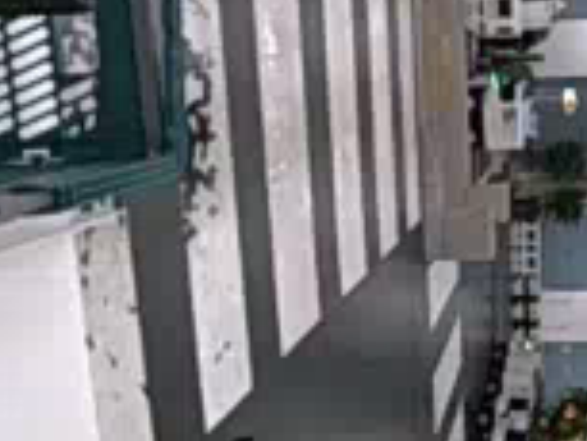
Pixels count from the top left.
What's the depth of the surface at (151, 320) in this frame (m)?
approximately 2.313 metres

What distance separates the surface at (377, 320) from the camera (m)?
approximately 4.925 metres

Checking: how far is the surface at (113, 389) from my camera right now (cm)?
approximately 212.3 centimetres

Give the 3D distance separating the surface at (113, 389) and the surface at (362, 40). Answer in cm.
approximately 298.3 centimetres

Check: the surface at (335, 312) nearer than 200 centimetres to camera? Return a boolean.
false

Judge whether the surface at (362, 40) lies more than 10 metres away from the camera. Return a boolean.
false

